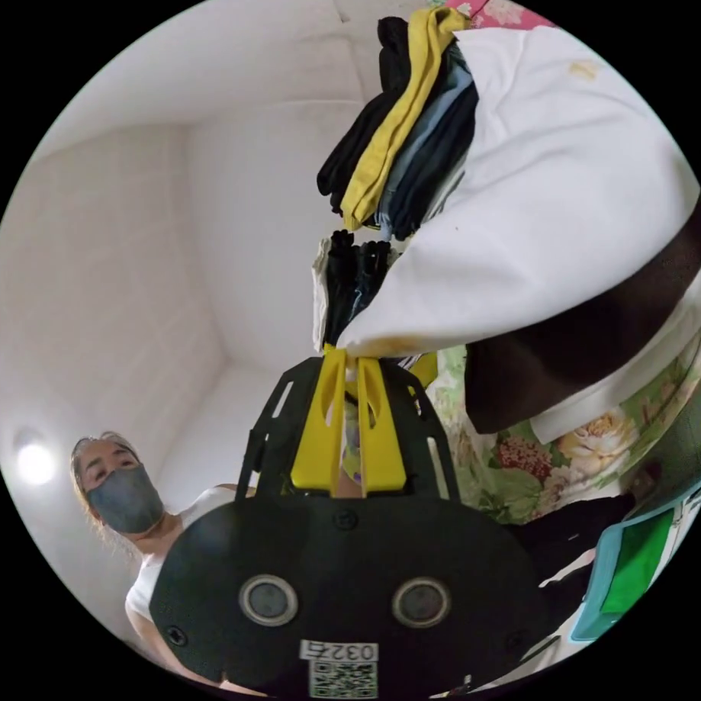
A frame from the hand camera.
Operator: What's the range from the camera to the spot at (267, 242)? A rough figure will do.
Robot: 1.4 meters
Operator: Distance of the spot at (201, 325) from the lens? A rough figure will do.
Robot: 1.8 meters
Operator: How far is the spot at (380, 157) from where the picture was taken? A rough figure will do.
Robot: 0.2 meters
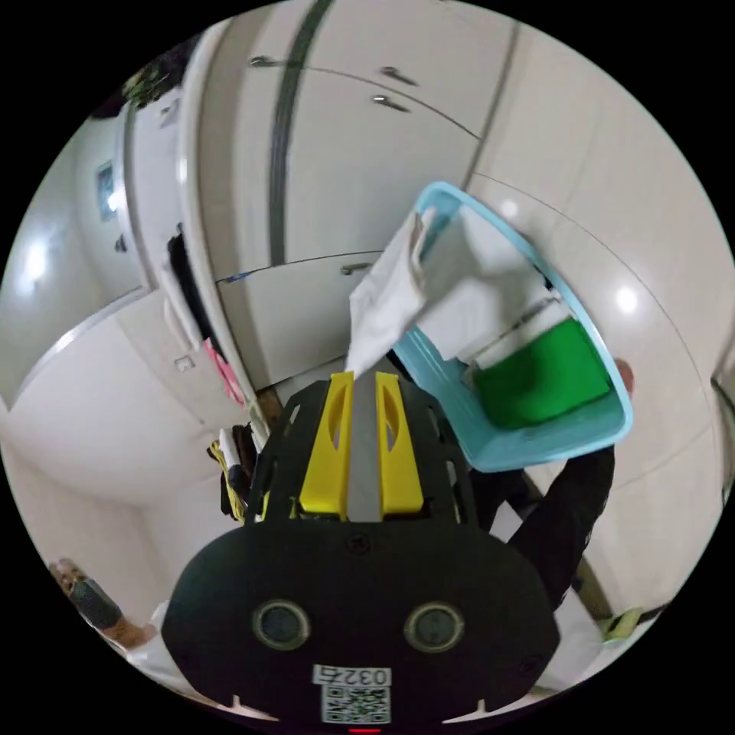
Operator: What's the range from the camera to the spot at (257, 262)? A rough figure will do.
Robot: 0.3 meters
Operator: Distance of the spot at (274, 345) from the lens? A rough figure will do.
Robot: 0.5 meters
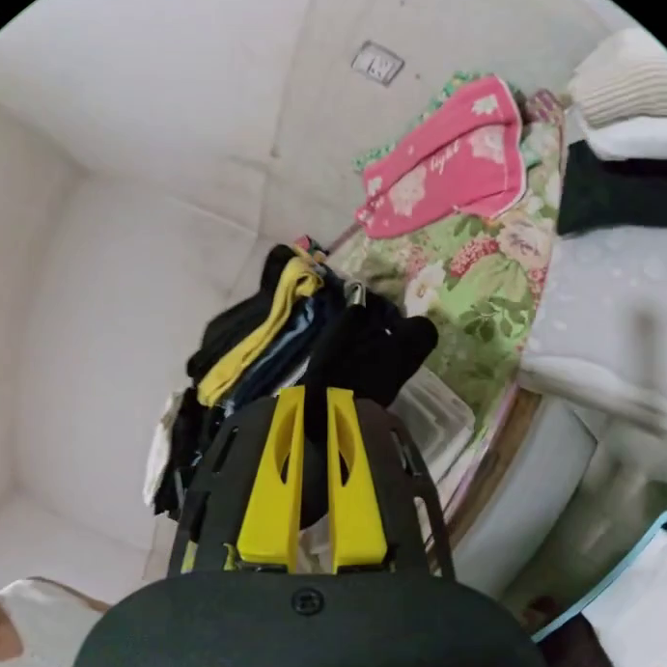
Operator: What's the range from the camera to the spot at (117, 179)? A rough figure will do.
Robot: 1.2 meters
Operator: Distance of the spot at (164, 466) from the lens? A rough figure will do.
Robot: 0.5 meters
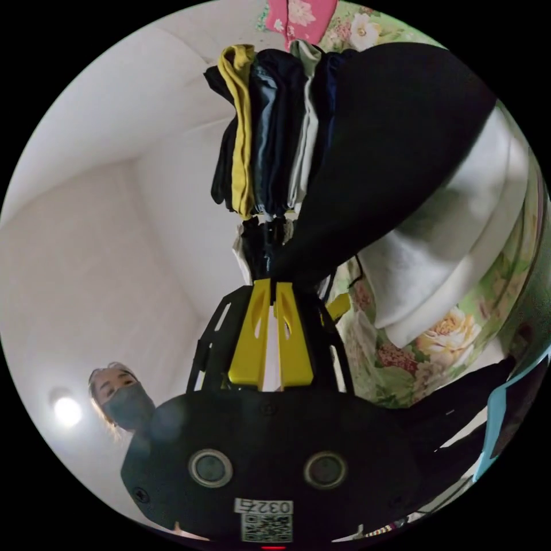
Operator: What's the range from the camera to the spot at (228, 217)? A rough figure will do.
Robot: 1.4 meters
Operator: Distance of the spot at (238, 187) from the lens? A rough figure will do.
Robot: 0.3 meters
